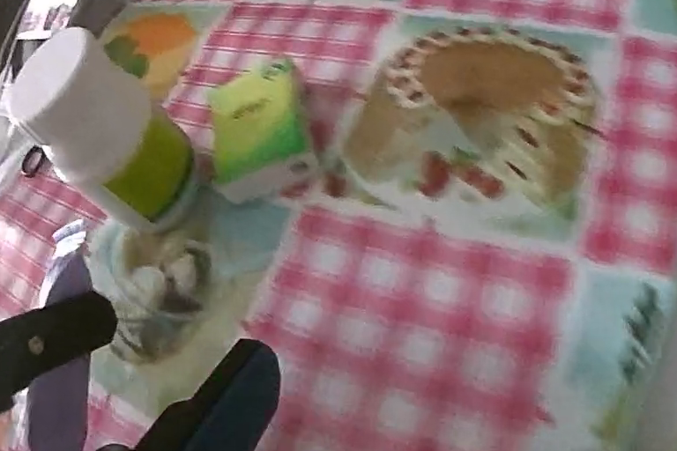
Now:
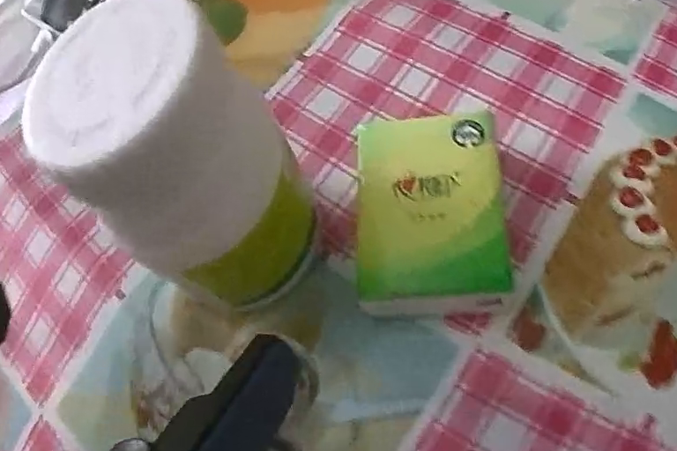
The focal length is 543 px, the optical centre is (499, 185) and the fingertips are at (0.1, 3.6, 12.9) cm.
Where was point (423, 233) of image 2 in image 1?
[248, 137]
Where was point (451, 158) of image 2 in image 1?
[263, 90]
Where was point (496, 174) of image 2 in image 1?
[292, 90]
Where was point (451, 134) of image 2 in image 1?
[263, 76]
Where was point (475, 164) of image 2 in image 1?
[278, 87]
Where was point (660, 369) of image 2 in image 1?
[434, 185]
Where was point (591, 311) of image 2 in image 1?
[376, 159]
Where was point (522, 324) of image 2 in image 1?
[331, 181]
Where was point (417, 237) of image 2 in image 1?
[245, 141]
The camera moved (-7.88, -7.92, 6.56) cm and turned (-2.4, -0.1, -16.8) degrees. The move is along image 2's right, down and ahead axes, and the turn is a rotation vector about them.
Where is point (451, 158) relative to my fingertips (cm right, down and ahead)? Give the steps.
Same point in image 1: (263, 90)
Lens distortion: too large to triangulate
Depth by eye ≈ 17.5 cm
Right of the camera = (x − centre x) × depth ÷ focal length = (451 − 499) × 17.5 ÷ 543 = -1.5 cm
Down from the camera = (y − centre y) × depth ÷ focal length = (158 − 185) × 17.5 ÷ 543 = -0.9 cm
Offset = (right, down, depth) − fingertips = (-1.5, -0.9, 17.5) − (0.1, 3.6, 12.9) = (-1.6, -4.5, 4.6) cm
Between the fingers? no
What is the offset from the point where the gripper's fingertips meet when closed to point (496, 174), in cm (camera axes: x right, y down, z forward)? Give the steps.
Same point in image 1: (292, 90)
Lens distortion: too large to triangulate
Depth by eye ≈ 17.4 cm
Right of the camera = (x − centre x) × depth ÷ focal length = (496 − 499) × 17.4 ÷ 543 = -0.1 cm
Down from the camera = (y − centre y) × depth ÷ focal length = (174 − 185) × 17.4 ÷ 543 = -0.4 cm
Offset = (right, down, depth) − fingertips = (-0.1, -0.4, 17.4) − (0.1, 3.6, 12.9) = (-0.2, -4.0, 4.5) cm
Between the fingers? no
